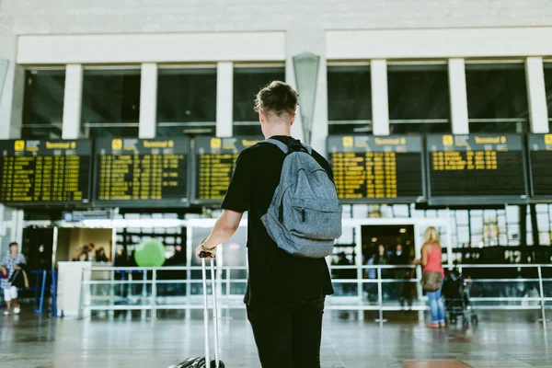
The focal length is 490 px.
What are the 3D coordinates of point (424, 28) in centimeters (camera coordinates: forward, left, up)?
(1093, -330, 344)

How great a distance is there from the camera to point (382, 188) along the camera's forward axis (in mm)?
9336

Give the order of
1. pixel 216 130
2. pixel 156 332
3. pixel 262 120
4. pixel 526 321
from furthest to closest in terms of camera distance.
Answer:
pixel 216 130 > pixel 526 321 > pixel 156 332 > pixel 262 120

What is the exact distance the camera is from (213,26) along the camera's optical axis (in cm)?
1103

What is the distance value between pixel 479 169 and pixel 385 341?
4.67 m

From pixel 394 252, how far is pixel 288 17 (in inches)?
227

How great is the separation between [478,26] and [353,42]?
2776mm

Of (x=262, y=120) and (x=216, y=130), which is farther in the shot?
(x=216, y=130)

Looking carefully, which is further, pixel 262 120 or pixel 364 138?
pixel 364 138

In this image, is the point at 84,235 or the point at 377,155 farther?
the point at 84,235

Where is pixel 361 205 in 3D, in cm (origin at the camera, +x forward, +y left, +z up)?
(1124, -194, -49)

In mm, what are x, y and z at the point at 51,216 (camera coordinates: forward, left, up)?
(11844, 5394, -786)

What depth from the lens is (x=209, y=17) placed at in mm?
11086

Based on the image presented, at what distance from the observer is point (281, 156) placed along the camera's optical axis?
1.86m

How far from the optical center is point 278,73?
37.1 ft

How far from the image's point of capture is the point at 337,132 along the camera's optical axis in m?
10.9

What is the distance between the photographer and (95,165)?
31.7 feet

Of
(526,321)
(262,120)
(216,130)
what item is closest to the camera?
(262,120)

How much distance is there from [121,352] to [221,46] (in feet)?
24.8

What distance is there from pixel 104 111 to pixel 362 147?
19.5 ft

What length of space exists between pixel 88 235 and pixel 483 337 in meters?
9.49

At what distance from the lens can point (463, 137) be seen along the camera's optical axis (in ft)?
31.1

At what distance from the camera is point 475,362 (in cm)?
465
